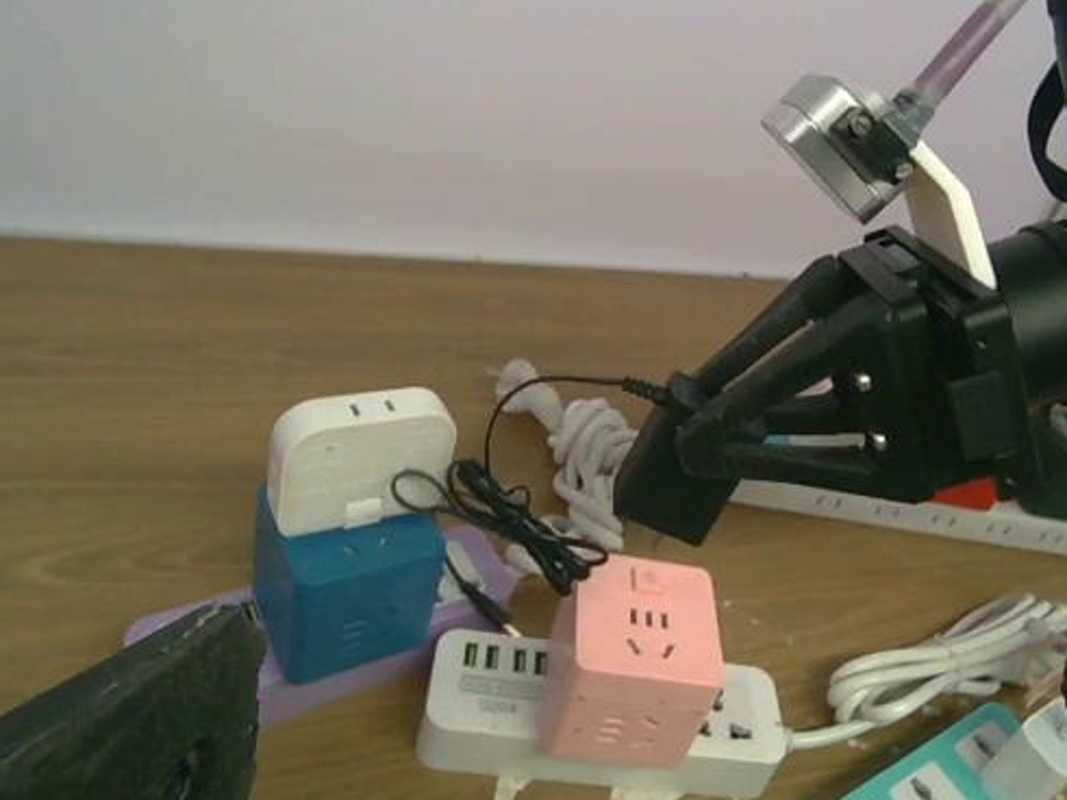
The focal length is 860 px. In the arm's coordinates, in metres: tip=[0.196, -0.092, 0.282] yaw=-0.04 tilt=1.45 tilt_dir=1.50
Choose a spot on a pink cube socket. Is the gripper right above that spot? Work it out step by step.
Pink cube socket: pixel (635, 655)
Going straight down, the gripper lands: below the picture
Offset right in the picture ≈ 0.047 m
Offset up in the picture ≈ 0.146 m
Picture right, in the arm's axes = (cos(yaw), sin(yaw)) = (cos(-0.04), sin(-0.04)) = (0.999, -0.040)
Picture up, in the arm's axes = (-sin(yaw), cos(yaw)) = (0.040, 0.999)
Move = offset right * picture right + offset up * picture up = 0.047 * (0.999, -0.040) + 0.146 * (0.040, 0.999) = (0.053, 0.144) m
New position = tip + move = (0.196, -0.092) + (0.053, 0.144) = (0.249, 0.052) m
Length of the move = sqrt(0.053^2 + 0.144^2) = 0.153 m
Lined up (within 0.02 m)? 0.153 >= 0.02, so no
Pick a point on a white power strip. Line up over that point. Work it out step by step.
White power strip: pixel (494, 707)
Going straight down, the gripper lands: below the picture
Offset right in the picture ≈ 0.003 m
Offset up in the picture ≈ 0.155 m
Picture right, in the arm's axes = (cos(yaw), sin(yaw)) = (cos(-0.04), sin(-0.04)) = (0.999, -0.040)
Picture up, in the arm's axes = (-sin(yaw), cos(yaw)) = (0.040, 0.999)
Move = offset right * picture right + offset up * picture up = 0.003 * (0.999, -0.040) + 0.155 * (0.040, 0.999) = (0.009, 0.155) m
New position = tip + move = (0.196, -0.092) + (0.009, 0.155) = (0.205, 0.063) m
Length of the move = sqrt(0.009^2 + 0.155^2) = 0.155 m
Lined up before the move (within 0.02 m)? 0.155 >= 0.02, so no
